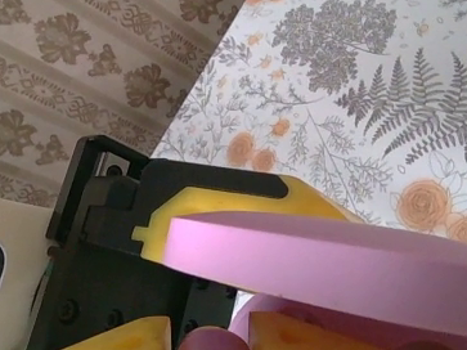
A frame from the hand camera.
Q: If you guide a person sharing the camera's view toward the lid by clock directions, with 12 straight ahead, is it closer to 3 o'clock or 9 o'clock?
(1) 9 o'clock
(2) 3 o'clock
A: 2
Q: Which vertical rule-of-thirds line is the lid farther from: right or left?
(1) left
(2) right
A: 1
